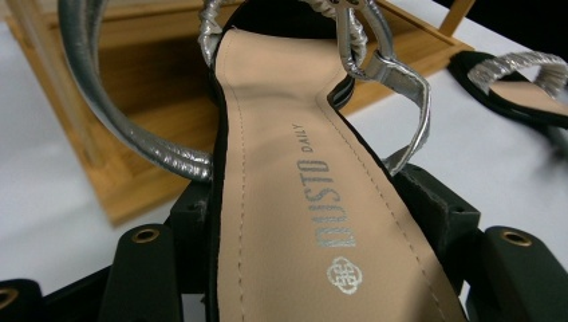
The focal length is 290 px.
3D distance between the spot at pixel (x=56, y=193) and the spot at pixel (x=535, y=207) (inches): 13
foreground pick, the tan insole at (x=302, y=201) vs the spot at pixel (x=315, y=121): tan insole at (x=302, y=201)
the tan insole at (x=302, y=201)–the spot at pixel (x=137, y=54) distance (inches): 10
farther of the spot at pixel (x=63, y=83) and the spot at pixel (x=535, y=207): spot at pixel (x=535, y=207)
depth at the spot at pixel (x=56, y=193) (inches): 6
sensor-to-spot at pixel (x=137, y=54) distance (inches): 10
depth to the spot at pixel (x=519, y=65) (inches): 12
